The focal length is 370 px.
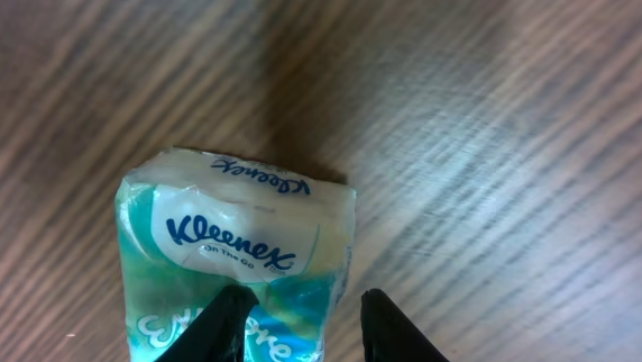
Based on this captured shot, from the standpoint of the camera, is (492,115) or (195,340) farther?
(492,115)

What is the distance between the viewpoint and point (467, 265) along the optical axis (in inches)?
4.55

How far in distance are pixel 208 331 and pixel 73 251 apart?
0.226 ft

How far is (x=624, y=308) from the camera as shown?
4.91 inches

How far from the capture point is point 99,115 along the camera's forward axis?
91 millimetres

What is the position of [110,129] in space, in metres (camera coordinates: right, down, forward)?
(-0.055, -0.013, 0.093)

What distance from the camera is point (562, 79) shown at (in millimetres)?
89

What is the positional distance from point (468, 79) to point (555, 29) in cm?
2.1

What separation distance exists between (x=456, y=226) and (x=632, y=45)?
6.1 centimetres

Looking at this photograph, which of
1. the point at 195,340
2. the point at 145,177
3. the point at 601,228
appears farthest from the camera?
the point at 601,228

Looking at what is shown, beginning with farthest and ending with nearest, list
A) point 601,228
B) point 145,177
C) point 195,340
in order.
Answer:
point 601,228 > point 145,177 > point 195,340

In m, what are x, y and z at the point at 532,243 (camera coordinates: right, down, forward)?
(0.064, 0.019, 0.112)

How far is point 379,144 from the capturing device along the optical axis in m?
0.097

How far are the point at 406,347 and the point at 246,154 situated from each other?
0.197 ft

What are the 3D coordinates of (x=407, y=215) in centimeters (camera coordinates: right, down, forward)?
(2.5, 1.0, 10.7)

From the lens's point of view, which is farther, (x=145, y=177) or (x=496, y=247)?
(x=496, y=247)

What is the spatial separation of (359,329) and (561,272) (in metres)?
0.068

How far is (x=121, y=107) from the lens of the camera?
0.297 ft

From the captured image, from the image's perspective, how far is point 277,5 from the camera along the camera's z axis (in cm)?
8.0

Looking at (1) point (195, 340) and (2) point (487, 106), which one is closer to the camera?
(1) point (195, 340)

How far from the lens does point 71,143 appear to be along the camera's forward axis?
0.310 ft

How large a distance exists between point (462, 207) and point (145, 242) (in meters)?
0.086

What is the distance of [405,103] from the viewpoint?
0.091 m
